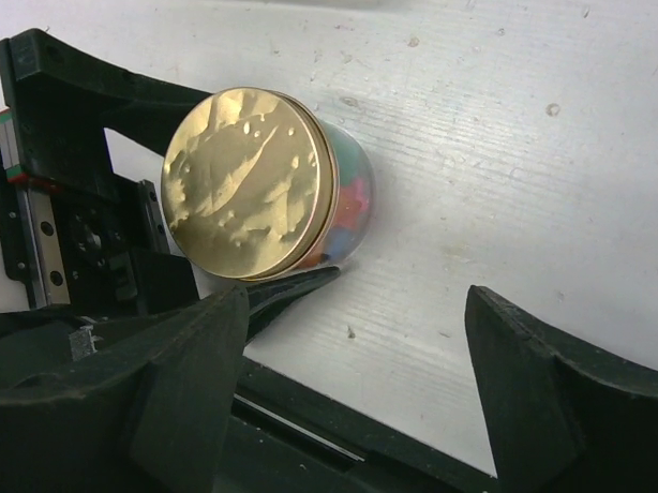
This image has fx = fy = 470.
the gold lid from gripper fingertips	7.9 cm
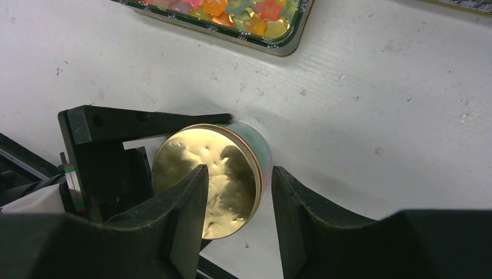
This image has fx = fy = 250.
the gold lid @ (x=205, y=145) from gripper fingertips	3.5 cm
